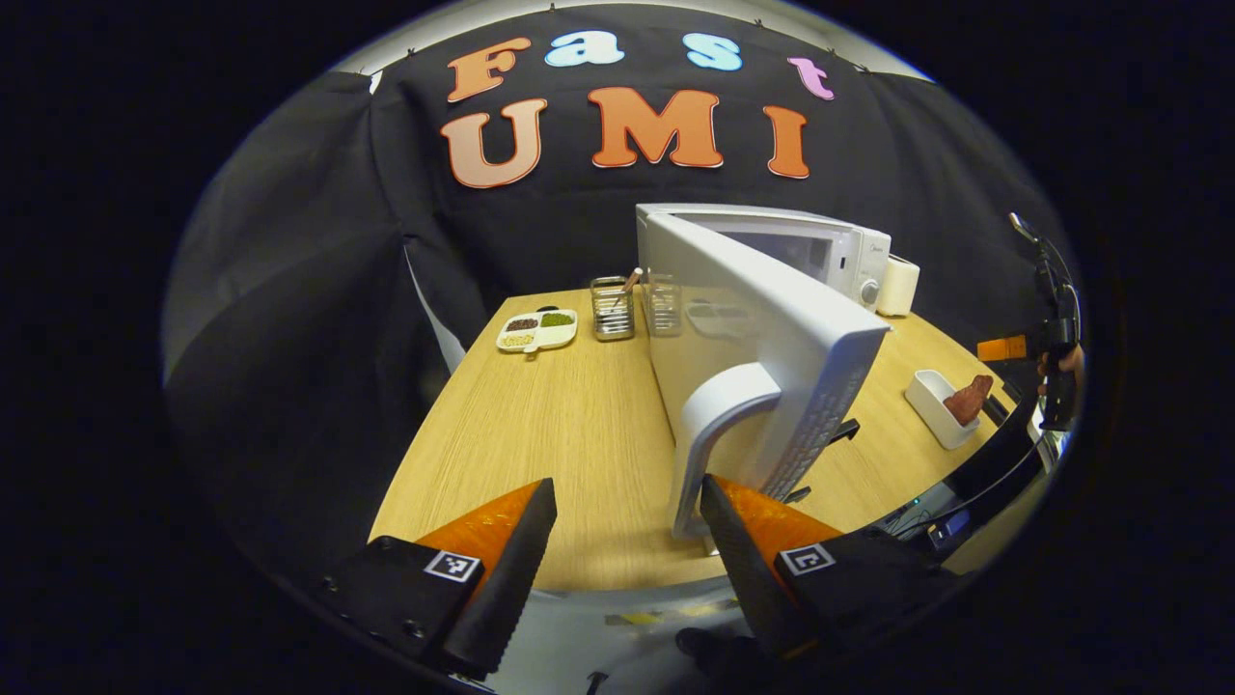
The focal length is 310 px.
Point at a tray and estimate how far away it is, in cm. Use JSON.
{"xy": [551, 336], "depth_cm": 60.0}
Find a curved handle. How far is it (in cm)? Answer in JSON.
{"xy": [739, 394], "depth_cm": 10.7}
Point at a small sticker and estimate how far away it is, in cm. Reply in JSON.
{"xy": [448, 561], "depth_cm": 5.9}
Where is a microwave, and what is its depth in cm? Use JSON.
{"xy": [825, 247], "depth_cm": 40.8}
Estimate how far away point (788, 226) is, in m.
0.375
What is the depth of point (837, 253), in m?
0.393
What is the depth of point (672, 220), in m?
0.311
